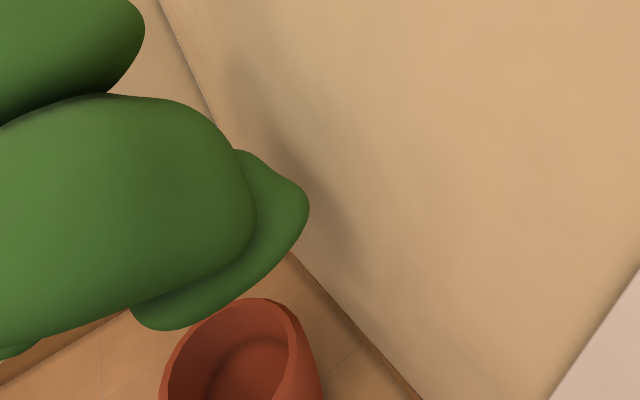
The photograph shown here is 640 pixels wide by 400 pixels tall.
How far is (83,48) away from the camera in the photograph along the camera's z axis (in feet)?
1.159

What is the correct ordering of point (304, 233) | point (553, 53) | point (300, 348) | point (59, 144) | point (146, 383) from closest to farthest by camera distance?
point (553, 53)
point (59, 144)
point (300, 348)
point (304, 233)
point (146, 383)

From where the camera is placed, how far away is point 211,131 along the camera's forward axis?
43.9 centimetres

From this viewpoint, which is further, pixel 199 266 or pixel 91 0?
pixel 91 0

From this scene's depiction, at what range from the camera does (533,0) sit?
0.180 metres

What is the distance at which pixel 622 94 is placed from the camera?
168 mm

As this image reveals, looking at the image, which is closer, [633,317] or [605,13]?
[605,13]

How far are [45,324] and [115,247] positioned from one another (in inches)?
3.08

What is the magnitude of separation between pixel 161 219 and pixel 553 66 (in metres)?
0.346

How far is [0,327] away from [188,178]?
0.196 m

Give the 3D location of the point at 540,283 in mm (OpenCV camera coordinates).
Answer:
(208, 79, 281)

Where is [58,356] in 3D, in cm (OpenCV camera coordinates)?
(-110.6, 66.2, 126.0)

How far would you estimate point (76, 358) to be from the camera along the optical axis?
4.044 feet

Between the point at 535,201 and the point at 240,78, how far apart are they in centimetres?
64.8

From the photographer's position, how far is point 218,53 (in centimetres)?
74.1

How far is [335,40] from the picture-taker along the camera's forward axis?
349 mm

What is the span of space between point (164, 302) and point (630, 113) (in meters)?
0.427

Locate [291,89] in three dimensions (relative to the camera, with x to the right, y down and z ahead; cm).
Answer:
(-4.9, -18.8, 50.8)

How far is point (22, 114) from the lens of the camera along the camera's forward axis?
35.7 centimetres

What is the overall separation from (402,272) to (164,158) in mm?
400

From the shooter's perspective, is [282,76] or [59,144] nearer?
[59,144]

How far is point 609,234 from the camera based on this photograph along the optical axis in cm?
21.0

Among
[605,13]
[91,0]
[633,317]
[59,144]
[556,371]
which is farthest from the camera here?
[91,0]
